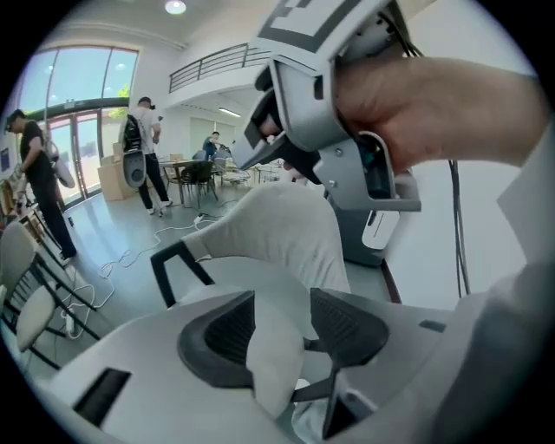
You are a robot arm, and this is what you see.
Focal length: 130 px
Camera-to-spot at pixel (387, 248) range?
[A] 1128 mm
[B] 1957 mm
A
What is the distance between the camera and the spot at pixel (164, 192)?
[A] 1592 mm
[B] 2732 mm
A
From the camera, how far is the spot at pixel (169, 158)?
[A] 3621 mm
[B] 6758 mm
A
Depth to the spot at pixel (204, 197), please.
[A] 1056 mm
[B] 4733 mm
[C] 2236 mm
C
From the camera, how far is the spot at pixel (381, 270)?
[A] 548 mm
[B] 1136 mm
B
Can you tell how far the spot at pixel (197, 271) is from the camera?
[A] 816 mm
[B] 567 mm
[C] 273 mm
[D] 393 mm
D
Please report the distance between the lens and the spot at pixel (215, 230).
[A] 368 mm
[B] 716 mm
A
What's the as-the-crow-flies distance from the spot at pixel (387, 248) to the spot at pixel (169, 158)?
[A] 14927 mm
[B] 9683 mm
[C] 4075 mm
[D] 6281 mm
D
